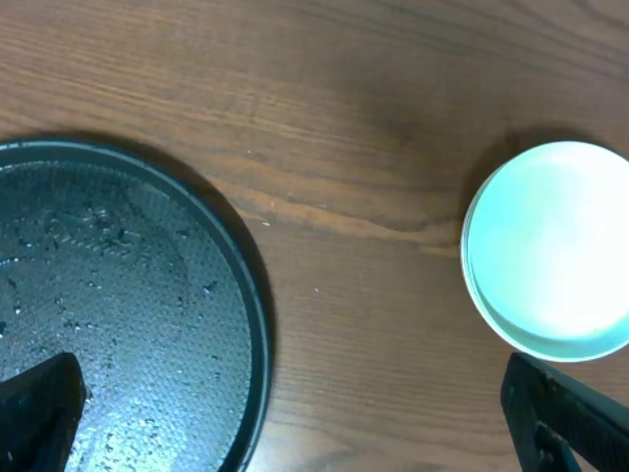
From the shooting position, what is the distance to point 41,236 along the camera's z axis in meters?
0.34

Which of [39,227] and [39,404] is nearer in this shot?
[39,404]

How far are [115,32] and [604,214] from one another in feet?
1.54

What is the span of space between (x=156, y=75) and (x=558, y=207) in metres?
0.38

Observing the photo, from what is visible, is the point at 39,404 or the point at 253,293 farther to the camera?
the point at 253,293

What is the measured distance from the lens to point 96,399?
1.103 ft

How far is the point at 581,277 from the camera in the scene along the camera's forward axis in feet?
1.31

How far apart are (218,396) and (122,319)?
103mm

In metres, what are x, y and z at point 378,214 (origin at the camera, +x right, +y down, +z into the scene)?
(0.056, -0.019, 0.384)

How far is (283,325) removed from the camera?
36.6 cm

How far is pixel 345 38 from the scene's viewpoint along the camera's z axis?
0.39 meters

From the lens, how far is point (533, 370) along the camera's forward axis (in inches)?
3.31

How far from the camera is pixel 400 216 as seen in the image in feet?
1.27

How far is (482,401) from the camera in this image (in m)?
0.38

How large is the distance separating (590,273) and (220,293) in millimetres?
332

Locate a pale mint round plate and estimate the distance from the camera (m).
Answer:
(569, 249), 0.399 m

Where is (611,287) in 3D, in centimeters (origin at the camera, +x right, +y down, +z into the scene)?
(26.6, 4.7, 39.8)
